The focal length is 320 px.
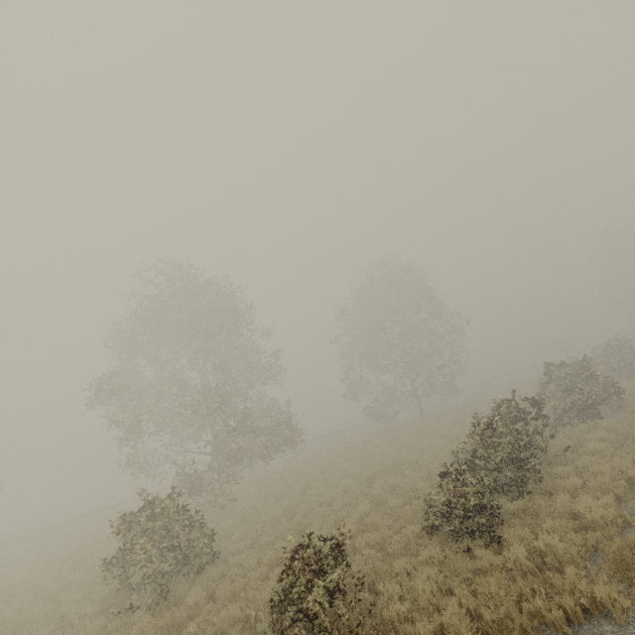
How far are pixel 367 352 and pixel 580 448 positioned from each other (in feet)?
65.4

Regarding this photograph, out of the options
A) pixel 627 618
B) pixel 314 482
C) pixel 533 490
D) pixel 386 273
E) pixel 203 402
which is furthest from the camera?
pixel 386 273

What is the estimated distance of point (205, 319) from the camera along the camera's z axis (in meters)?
24.1

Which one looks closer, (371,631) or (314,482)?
(371,631)

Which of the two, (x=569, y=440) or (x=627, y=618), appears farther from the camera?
(x=569, y=440)

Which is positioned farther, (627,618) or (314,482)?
(314,482)

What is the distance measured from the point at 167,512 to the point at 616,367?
33.0 meters

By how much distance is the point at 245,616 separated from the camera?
27.5ft

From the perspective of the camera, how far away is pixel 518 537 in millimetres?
8289

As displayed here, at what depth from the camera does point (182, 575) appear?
39.1 feet

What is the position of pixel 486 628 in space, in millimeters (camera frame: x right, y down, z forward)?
(3093, 5687, 5805)

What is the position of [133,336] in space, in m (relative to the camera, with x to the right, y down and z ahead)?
(-13.18, 1.39, 22.73)

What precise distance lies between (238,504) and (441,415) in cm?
2215

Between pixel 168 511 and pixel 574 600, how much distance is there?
35.8ft

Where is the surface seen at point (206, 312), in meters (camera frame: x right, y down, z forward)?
(-8.08, -0.40, 23.20)

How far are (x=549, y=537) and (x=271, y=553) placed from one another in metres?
8.41

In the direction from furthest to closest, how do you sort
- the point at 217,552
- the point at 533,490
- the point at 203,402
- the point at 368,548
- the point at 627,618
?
1. the point at 203,402
2. the point at 217,552
3. the point at 533,490
4. the point at 368,548
5. the point at 627,618

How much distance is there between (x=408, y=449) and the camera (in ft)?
75.5
